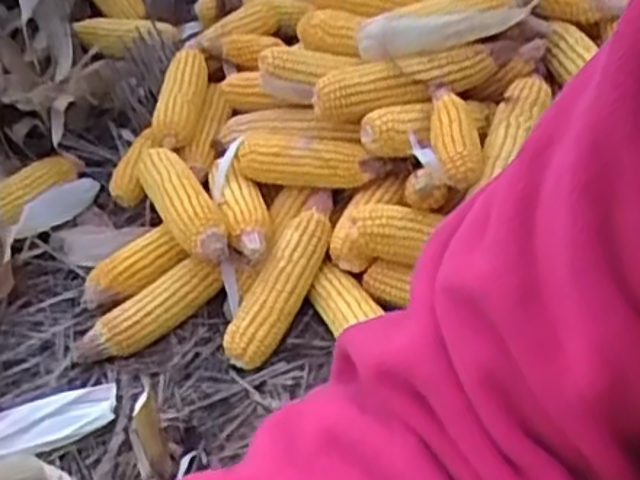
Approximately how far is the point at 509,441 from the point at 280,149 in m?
0.670

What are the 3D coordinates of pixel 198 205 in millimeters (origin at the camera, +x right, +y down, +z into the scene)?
(-130, -37, 922)

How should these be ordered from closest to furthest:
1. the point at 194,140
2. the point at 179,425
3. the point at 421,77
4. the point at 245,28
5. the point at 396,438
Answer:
1. the point at 396,438
2. the point at 179,425
3. the point at 421,77
4. the point at 194,140
5. the point at 245,28

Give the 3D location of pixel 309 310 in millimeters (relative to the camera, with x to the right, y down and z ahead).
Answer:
(-12, 76, 928)

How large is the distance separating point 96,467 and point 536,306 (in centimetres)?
63.9

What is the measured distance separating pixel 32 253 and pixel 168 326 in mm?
194

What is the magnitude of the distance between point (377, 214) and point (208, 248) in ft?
0.578

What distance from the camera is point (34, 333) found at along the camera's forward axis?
36.11 inches

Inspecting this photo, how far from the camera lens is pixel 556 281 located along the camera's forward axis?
0.284m

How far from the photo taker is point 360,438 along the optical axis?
1.054ft

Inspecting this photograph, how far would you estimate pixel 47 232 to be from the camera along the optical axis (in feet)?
3.264

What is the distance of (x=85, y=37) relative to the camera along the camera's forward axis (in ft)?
3.791

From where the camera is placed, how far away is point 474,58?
0.935 metres

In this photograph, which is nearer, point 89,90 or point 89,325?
point 89,325

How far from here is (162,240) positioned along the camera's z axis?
0.958 meters

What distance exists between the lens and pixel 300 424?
0.334 m

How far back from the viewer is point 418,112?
0.911 m

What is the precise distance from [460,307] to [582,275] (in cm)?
5.4

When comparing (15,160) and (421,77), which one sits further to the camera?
(15,160)

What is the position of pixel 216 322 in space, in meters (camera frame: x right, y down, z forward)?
(-0.115, 0.091, 0.949)

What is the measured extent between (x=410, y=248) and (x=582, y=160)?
0.601 m

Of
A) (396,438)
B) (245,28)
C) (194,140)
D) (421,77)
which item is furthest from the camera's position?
(245,28)

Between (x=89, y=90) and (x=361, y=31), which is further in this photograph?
(x=89, y=90)
